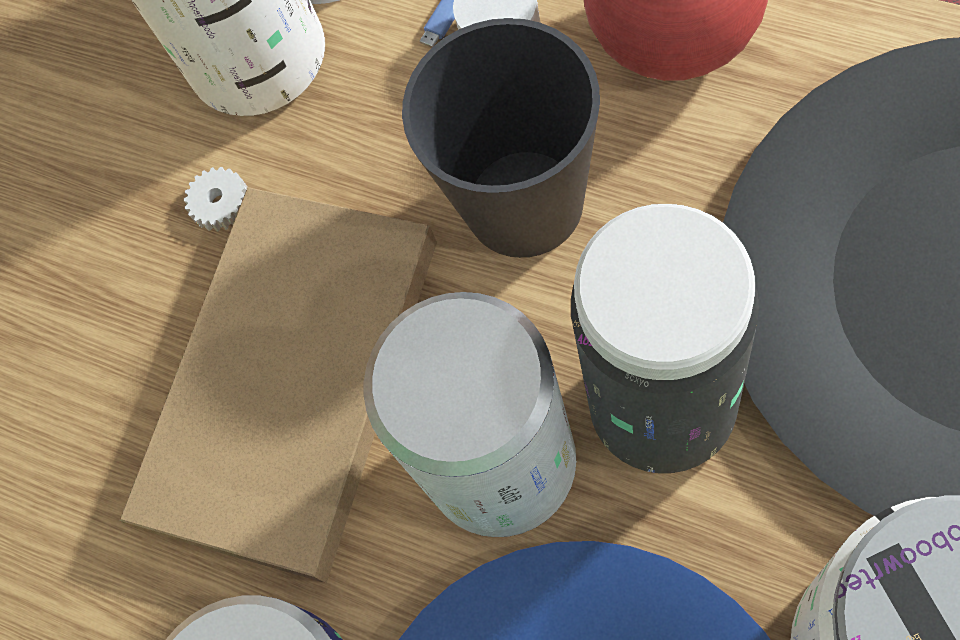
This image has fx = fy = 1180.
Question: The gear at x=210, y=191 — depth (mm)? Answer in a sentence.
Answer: The range from the camera to the gear at x=210, y=191 is 574 millimetres.

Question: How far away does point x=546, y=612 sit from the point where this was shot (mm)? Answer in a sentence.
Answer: Point x=546, y=612 sits 479 millimetres from the camera.

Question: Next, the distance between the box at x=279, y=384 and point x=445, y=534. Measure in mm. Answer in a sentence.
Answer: Between the box at x=279, y=384 and point x=445, y=534, the distance is 98 millimetres.

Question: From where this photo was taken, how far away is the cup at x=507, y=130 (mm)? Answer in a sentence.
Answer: From where the picture was taken, the cup at x=507, y=130 is about 545 millimetres away.

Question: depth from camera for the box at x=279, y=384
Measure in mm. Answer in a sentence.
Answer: The box at x=279, y=384 sits 519 millimetres from the camera.

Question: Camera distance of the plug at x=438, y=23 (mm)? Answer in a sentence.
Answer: In this image, the depth of the plug at x=438, y=23 is roughly 590 millimetres.

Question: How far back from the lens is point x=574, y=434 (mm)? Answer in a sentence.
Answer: Seen from the camera, point x=574, y=434 lies at a depth of 513 millimetres.

